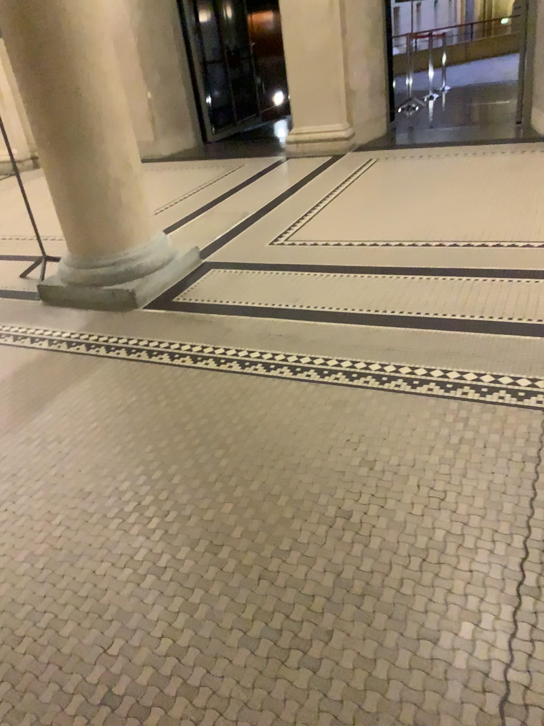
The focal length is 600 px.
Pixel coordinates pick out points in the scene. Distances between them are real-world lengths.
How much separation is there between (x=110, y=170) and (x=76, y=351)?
102 centimetres

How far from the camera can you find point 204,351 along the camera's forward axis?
280cm

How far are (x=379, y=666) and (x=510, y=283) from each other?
2.16m

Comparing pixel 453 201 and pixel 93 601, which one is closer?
pixel 93 601

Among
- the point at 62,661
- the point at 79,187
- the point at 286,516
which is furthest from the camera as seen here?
the point at 79,187

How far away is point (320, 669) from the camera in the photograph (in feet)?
4.49

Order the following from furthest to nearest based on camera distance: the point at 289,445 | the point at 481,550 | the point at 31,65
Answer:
1. the point at 31,65
2. the point at 289,445
3. the point at 481,550

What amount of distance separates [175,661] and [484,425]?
1226mm

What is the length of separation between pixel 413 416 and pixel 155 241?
2123 mm

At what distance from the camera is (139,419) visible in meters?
2.37

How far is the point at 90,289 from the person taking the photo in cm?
350

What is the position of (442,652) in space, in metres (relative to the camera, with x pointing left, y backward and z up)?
(-0.39, -1.36, -0.67)

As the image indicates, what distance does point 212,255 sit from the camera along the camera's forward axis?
389 cm

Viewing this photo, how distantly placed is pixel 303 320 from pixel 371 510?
4.40ft

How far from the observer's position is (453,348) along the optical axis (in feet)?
8.29

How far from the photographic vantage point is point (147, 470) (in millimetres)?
2078

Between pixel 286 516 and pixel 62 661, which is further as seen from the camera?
pixel 286 516

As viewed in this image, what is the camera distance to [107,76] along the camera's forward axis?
10.2 ft

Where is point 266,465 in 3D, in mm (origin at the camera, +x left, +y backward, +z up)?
(15, -2021, -367)

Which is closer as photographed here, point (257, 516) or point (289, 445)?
point (257, 516)

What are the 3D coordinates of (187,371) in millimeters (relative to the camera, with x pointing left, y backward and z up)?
(370, -2672, -72)

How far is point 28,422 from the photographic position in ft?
8.07

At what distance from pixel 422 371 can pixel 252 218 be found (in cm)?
247
